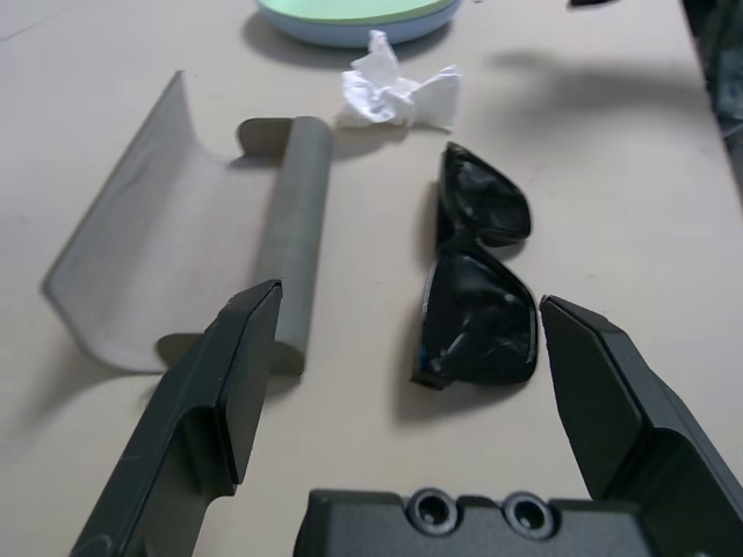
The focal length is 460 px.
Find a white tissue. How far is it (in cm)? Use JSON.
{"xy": [380, 98], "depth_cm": 28.5}
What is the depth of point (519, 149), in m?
0.29
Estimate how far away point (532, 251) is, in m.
0.23
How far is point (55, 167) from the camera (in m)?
0.29
